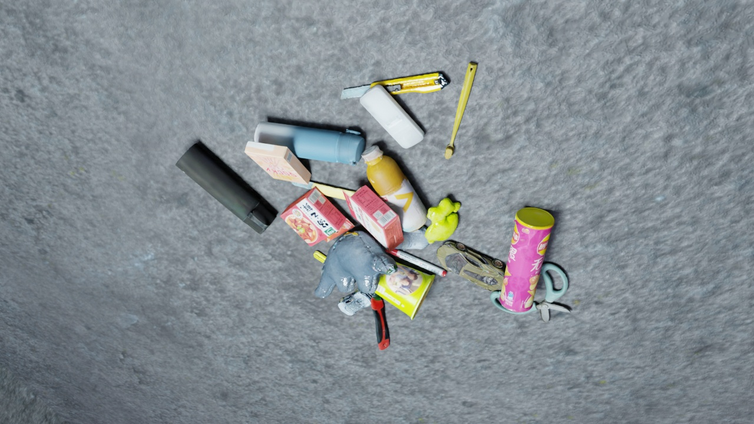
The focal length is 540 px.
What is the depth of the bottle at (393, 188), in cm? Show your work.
Edges: (366, 149), (421, 227)
Actual size across the line of sight ~ 19.1 cm
Size in the image = sqrt((421 - 366)**2 + (227 - 149)**2) = 95 px
Distance from the camera = focal length * actual size / size in the image = 540 * 19.1 / 95 = 108.6 cm
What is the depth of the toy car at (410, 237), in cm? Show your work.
Edges: (395, 247), (427, 240)
Actual size across the line of sight ~ 7.1 cm
Size in the image = sqrt((427 - 395)**2 + (247 - 240)**2) = 33 px
Distance from the camera = focal length * actual size / size in the image = 540 * 7.1 / 33 = 116.2 cm
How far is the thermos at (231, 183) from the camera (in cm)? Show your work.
Edges: (186, 151), (269, 225)
Actual size across the line of sight ~ 25.1 cm
Size in the image = sqrt((269 - 186)**2 + (225 - 151)**2) = 111 px
Distance from the camera = focal length * actual size / size in the image = 540 * 25.1 / 111 = 122.1 cm
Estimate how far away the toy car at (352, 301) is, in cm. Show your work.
Edges: (340, 311), (369, 295)
Actual size across the line of sight ~ 8.0 cm
Size in the image = sqrt((369 - 340)**2 + (311 - 295)**2) = 33 px
Distance from the camera = focal length * actual size / size in the image = 540 * 8.0 / 33 = 130.9 cm
